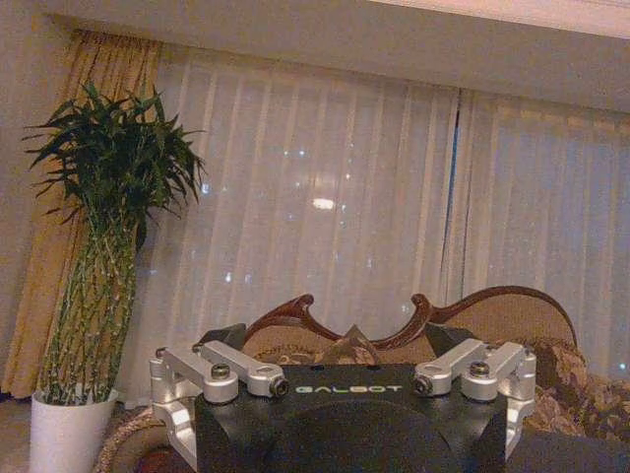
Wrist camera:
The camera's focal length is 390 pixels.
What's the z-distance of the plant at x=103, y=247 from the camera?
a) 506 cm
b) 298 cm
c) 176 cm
c
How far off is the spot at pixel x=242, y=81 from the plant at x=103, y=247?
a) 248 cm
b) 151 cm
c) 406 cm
b
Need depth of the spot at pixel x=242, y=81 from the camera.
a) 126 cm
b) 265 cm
b
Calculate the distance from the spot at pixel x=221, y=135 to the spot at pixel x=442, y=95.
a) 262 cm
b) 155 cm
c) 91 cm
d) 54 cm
b
